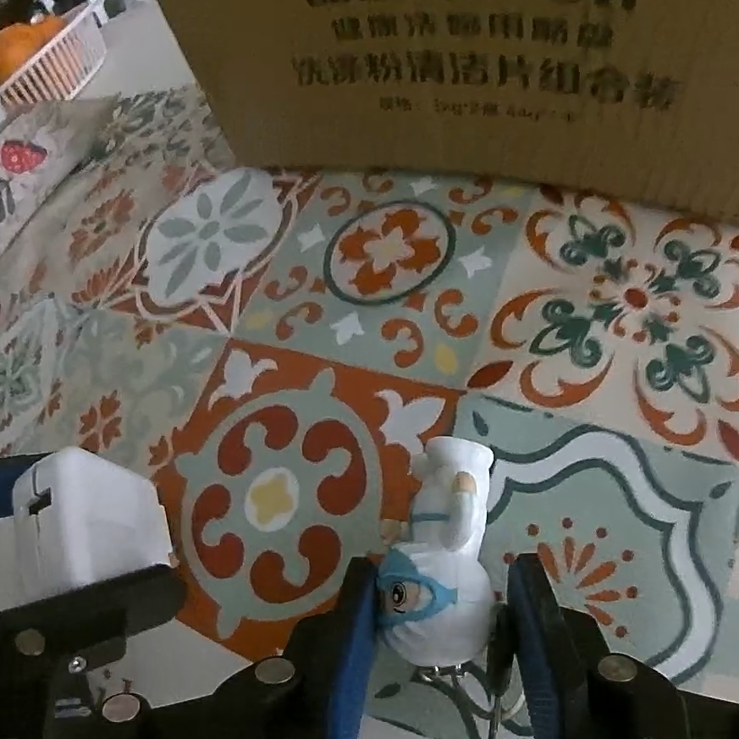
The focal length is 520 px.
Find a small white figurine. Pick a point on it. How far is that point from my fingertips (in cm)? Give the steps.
Where the fingertips would meet: pixel (446, 582), depth ≈ 12.9 cm
Small white figurine: pixel (432, 579), depth ≈ 10.4 cm
Ahead = object depth − fingertip depth = 10.4 − 12.9 = -2.5 cm
Right of the fingertips ≈ -0.3 cm
Down from the fingertips ≈ -0.8 cm
Distance = √(ahead² + right² + down²) = √((-2.5)² + (-0.3)² + (-0.8)²) = 2.6 cm
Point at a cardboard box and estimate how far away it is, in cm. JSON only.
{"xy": [620, 24], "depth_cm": 10.8}
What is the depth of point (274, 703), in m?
0.07
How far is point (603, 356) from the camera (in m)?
0.16
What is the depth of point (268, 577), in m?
0.15
